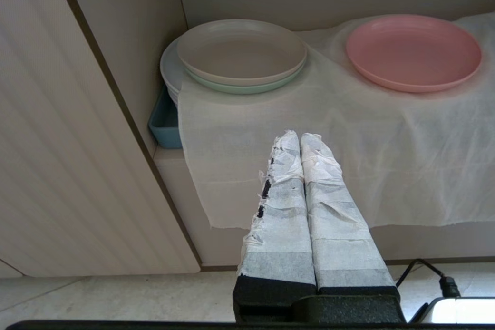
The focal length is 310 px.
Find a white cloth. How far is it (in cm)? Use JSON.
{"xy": [455, 155], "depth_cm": 43.4}
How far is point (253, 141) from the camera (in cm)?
42.4
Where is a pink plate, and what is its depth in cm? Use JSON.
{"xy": [413, 52], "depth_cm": 48.9}
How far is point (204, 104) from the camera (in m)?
0.41
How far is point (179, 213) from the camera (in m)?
0.53
